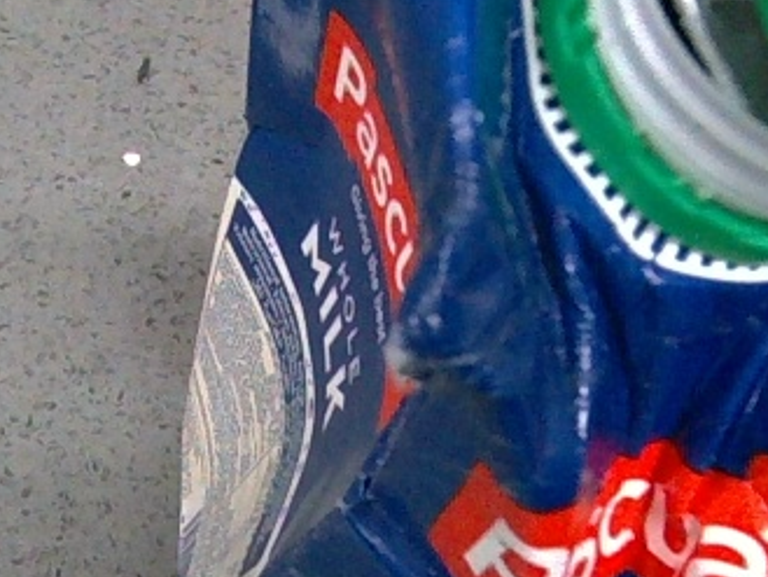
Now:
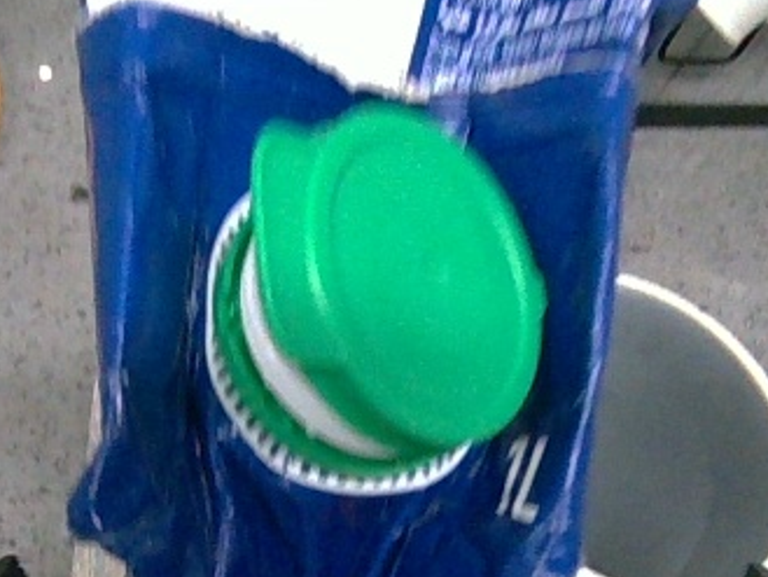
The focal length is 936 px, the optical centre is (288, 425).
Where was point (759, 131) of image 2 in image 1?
out of view
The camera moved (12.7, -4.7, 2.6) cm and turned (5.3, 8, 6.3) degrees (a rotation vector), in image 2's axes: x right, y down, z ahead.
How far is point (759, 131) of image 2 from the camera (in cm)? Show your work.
In image 1: out of view, so can't triangulate
Estimated depth ~ 43.1 cm
